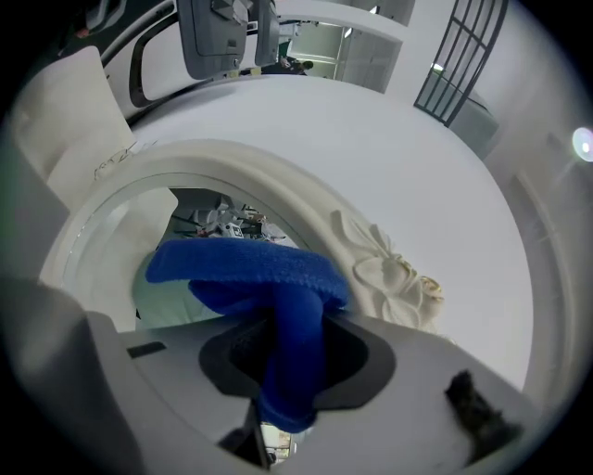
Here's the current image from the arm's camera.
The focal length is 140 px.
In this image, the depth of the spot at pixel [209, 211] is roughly 111 cm.
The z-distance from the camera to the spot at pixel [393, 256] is 9 cm.
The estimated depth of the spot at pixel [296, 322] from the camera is 8 cm.
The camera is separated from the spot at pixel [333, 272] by 10 cm.
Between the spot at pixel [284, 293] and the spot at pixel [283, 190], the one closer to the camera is the spot at pixel [284, 293].
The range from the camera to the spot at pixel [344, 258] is 10 cm.
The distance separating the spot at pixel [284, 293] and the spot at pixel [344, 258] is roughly 5 cm.
